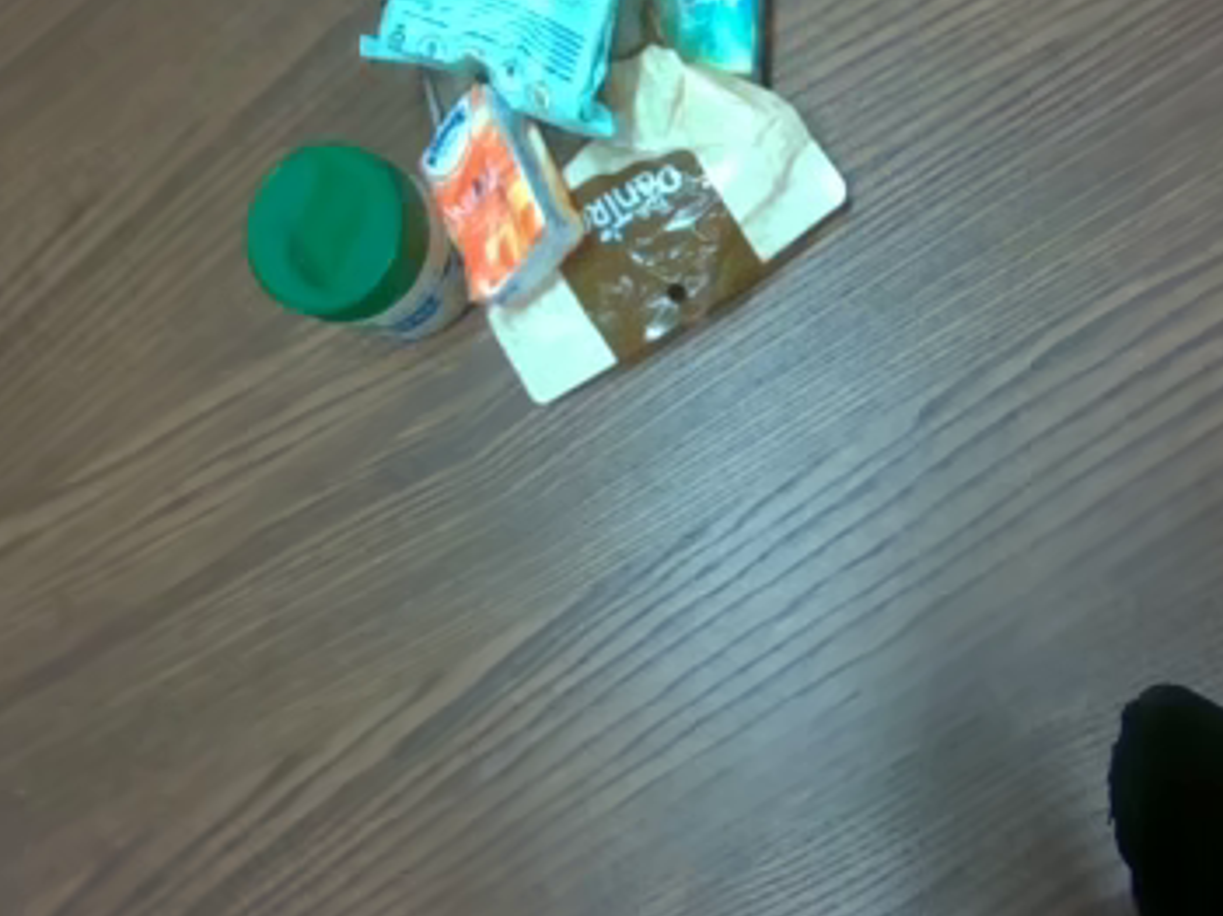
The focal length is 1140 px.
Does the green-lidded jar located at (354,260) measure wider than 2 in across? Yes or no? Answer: yes
